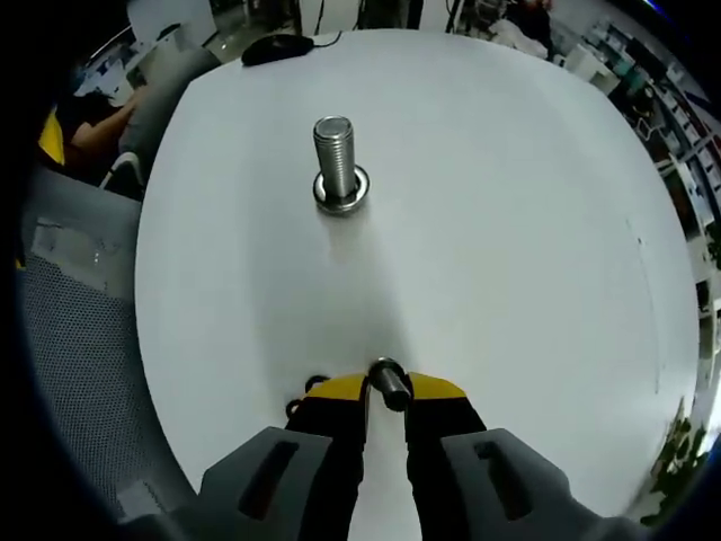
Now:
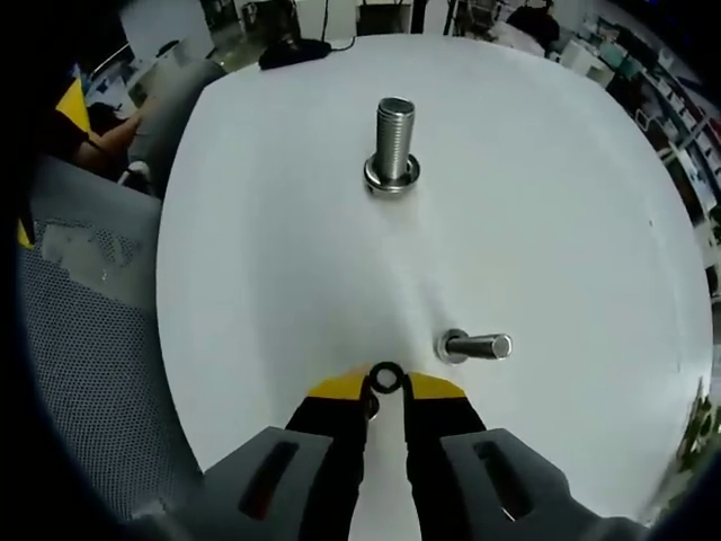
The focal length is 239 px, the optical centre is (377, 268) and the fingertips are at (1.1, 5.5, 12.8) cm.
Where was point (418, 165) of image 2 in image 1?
[369, 180]
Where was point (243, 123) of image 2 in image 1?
[219, 125]
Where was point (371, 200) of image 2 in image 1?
[322, 216]
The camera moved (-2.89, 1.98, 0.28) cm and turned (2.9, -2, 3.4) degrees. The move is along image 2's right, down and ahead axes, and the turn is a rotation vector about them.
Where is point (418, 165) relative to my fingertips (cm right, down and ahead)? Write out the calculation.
Match in image 1: (369, 180)
Lens distortion: too large to triangulate
Estimated depth ≈ 14.3 cm
Right of the camera ≈ 2.7 cm
Down from the camera ≈ -6.7 cm
Offset = (right, down, depth) - fingertips = (2.7, -6.7, 14.3) - (1.1, 5.5, 12.8) = (1.6, -12.2, 1.5) cm
Between the fingers? no
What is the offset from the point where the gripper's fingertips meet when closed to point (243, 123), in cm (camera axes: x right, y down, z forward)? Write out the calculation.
Match in image 1: (219, 125)
Lens distortion: too large to triangulate
Estimated depth ≈ 18.6 cm
Right of the camera ≈ -14.0 cm
Down from the camera ≈ -15.2 cm
Offset = (right, down, depth) - fingertips = (-14.0, -15.2, 18.6) - (1.1, 5.5, 12.8) = (-15.1, -20.7, 5.8) cm
Between the fingers? no
